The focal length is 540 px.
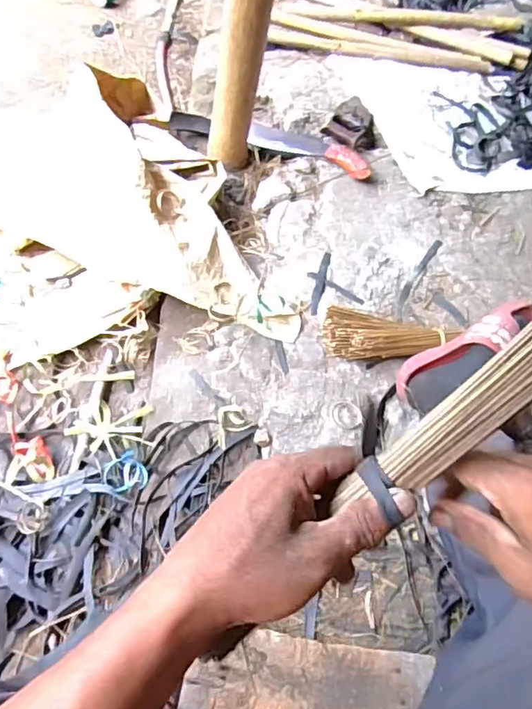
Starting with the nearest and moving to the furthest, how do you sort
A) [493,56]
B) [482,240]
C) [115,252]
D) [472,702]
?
[472,702] → [115,252] → [482,240] → [493,56]

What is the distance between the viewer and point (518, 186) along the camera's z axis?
1.17 m

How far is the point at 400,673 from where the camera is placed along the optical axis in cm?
66.0

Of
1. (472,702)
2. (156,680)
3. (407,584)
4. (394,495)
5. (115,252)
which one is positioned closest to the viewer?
(156,680)

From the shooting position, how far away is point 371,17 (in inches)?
53.65

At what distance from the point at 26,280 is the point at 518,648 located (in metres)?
0.95

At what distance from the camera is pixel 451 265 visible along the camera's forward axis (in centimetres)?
104.2

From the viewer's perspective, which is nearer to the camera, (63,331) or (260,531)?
(260,531)

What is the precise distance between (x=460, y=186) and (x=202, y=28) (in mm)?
820

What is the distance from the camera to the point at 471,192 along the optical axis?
113.8 cm

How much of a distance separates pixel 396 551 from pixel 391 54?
1191 millimetres

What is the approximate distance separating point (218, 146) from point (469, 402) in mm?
902

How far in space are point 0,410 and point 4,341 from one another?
0.424ft

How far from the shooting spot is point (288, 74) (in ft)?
4.12

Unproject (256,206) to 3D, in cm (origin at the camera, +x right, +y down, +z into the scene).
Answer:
(-1.8, -29.9, 108.4)

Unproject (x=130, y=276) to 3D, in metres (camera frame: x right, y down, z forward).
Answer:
(-0.242, -0.140, 0.963)

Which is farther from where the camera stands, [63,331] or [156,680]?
[63,331]

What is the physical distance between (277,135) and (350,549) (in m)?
1.05

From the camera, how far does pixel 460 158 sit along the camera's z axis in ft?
3.85

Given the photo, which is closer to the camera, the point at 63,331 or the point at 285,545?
the point at 285,545

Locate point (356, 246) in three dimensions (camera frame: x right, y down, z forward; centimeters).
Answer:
(17.4, -20.7, 102.2)

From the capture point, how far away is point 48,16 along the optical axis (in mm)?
1421

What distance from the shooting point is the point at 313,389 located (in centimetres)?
88.4
